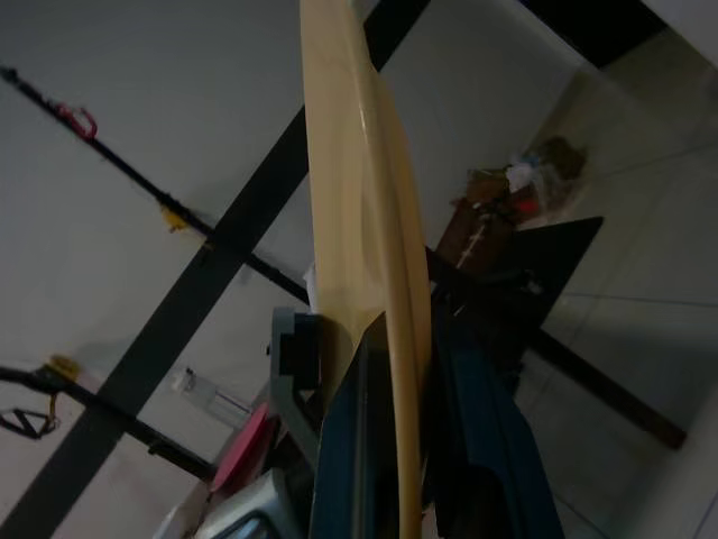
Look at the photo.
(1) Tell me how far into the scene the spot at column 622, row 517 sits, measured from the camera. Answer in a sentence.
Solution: Along the camera's viewing axis, the spot at column 622, row 517 is 862 millimetres out.
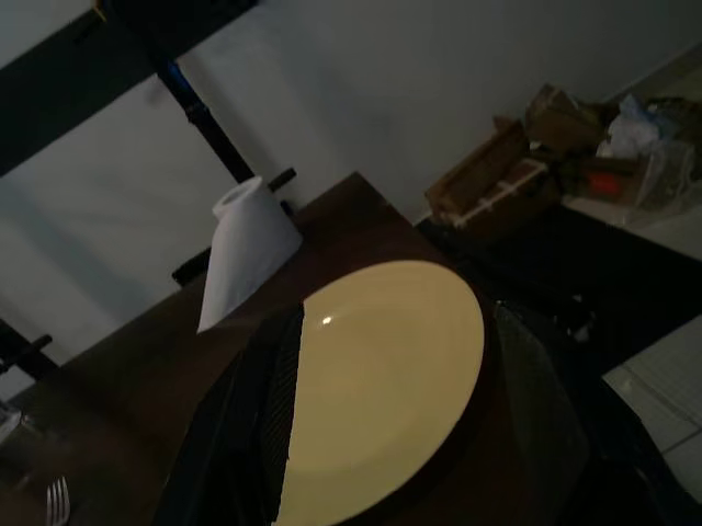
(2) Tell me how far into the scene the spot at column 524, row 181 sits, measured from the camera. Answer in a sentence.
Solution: Along the camera's viewing axis, the spot at column 524, row 181 is 1339 millimetres out.
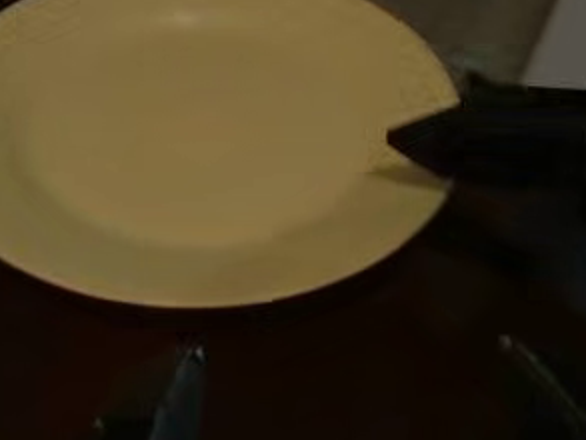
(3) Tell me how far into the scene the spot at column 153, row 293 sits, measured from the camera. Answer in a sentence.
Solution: Along the camera's viewing axis, the spot at column 153, row 293 is 261 millimetres out.
